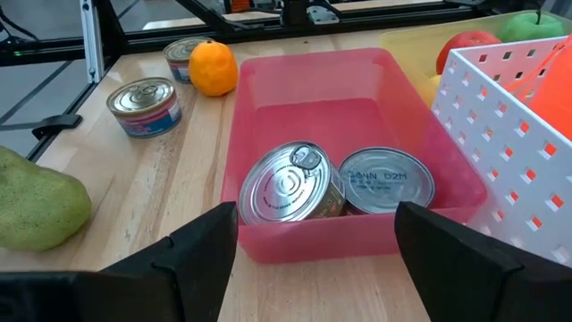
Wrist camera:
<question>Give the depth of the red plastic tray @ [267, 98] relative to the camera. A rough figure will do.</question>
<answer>About 40 centimetres</answer>
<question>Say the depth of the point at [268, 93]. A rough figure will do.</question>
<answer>About 40 centimetres</answer>
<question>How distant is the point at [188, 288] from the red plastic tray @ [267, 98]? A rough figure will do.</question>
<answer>About 36 centimetres</answer>
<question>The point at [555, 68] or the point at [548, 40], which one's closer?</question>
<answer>The point at [555, 68]</answer>
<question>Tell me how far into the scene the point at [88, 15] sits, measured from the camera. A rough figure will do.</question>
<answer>About 51 centimetres</answer>
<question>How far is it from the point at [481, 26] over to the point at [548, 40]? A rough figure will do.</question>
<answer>About 21 centimetres</answer>
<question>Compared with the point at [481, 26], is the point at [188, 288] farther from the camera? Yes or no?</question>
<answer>No</answer>
